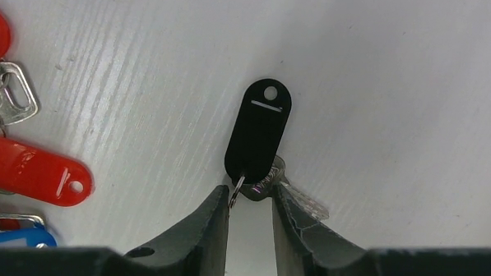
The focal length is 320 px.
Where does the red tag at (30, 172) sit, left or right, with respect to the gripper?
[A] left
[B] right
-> [A]
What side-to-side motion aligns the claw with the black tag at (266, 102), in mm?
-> right by 7 mm
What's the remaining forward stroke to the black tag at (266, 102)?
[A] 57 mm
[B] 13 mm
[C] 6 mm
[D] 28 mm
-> [D]
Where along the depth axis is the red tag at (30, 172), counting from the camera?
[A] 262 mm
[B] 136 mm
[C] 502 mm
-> [B]
